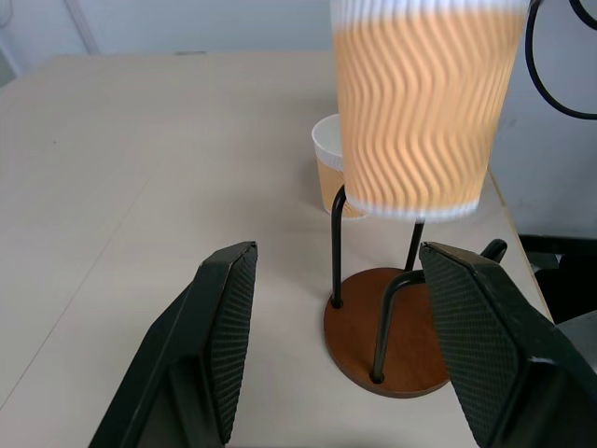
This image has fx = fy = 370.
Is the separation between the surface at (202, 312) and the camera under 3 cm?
No.

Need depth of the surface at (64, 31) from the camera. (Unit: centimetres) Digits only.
92.8

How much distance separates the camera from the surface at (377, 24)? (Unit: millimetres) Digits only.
130

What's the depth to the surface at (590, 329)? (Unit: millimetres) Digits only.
422

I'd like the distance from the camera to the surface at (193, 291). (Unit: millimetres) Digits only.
72

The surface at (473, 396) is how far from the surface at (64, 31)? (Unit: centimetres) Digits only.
119.4

